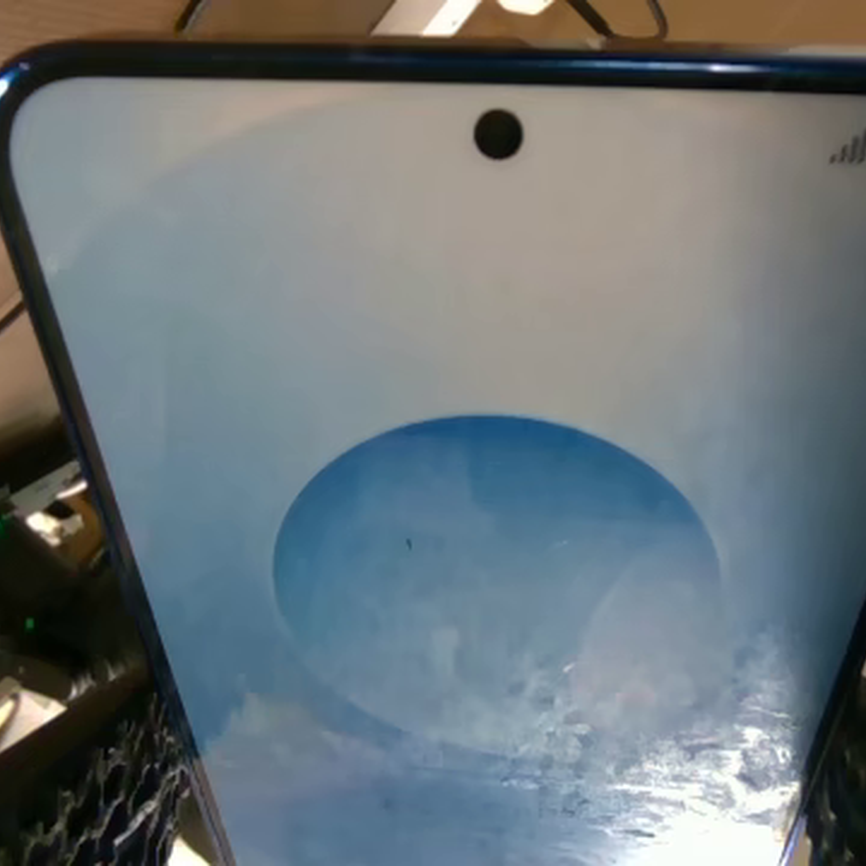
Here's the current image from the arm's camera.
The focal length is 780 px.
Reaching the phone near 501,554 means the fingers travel 0 cm right, 3 cm up and 1 cm back.
